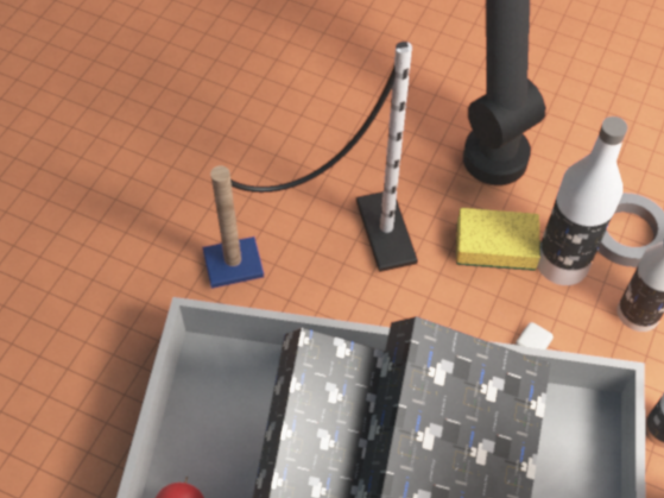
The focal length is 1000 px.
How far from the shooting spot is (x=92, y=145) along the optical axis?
151.0 centimetres

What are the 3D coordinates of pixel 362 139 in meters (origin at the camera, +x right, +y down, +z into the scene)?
(0.047, -0.165, 1.520)

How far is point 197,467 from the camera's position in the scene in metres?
1.241

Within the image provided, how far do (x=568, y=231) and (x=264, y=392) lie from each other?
443 millimetres

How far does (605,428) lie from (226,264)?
0.548m

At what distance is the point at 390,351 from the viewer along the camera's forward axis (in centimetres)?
113.8

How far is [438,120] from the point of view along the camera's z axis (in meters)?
1.541

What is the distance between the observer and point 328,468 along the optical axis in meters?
1.101

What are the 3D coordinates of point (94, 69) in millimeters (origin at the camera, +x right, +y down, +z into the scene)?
(-372, -281, 1590)

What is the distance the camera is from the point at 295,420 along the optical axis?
109.6cm

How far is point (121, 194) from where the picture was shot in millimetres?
1463

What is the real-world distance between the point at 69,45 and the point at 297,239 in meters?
0.519

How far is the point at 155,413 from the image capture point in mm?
1230

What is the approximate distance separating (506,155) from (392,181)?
0.223m

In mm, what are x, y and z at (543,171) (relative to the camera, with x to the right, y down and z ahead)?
(316, -115, 1490)

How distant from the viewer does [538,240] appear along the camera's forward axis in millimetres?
1379
